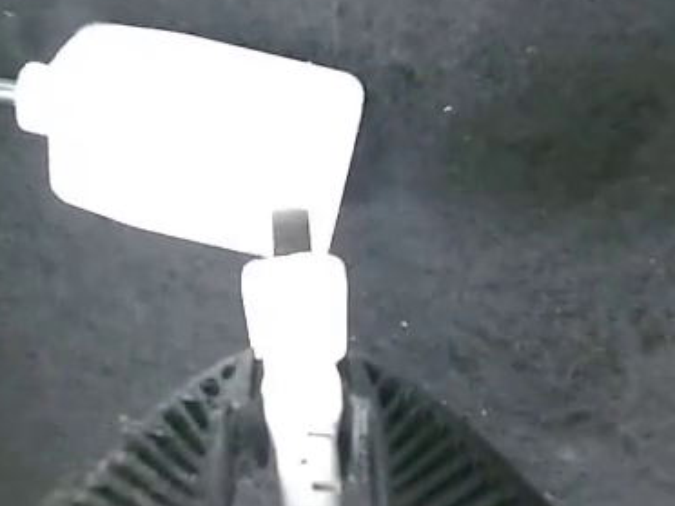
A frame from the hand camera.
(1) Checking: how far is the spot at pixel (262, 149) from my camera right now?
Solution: Depth: 13.1 centimeters.
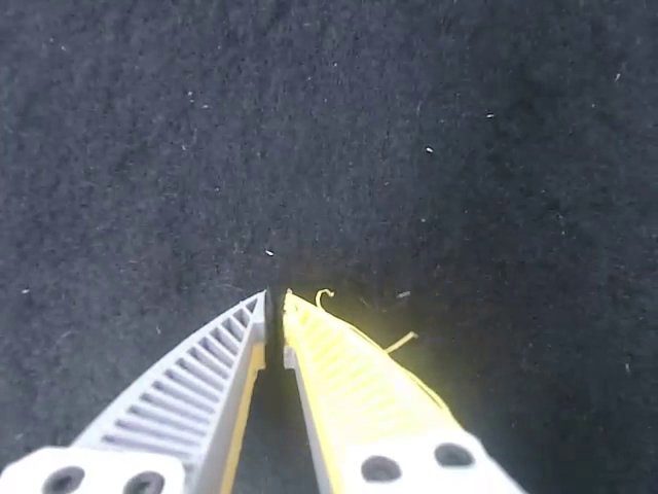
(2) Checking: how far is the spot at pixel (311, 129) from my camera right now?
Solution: Depth: 12.7 centimeters.
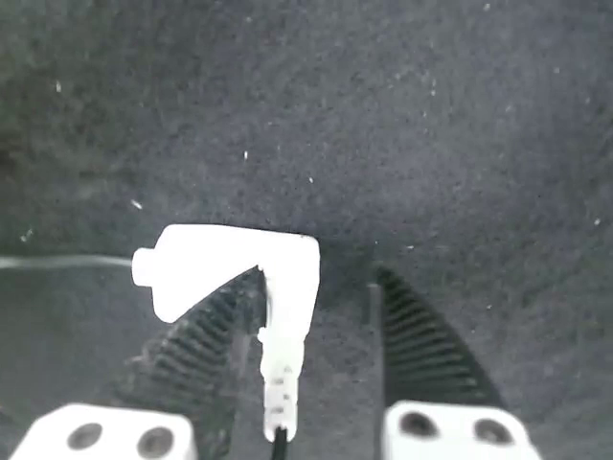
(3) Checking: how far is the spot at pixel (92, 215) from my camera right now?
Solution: Depth: 13.9 centimeters.
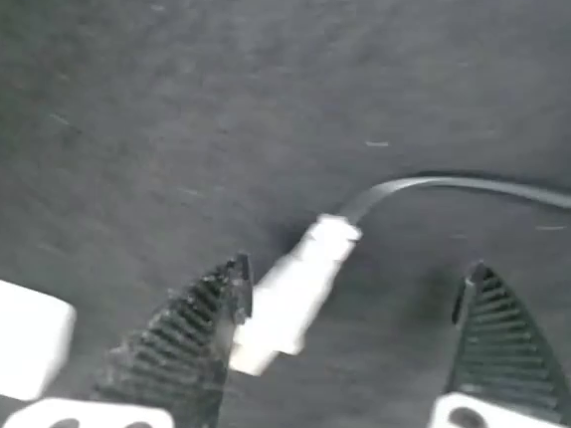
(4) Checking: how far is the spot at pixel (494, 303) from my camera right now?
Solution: Depth: 10.6 centimeters.
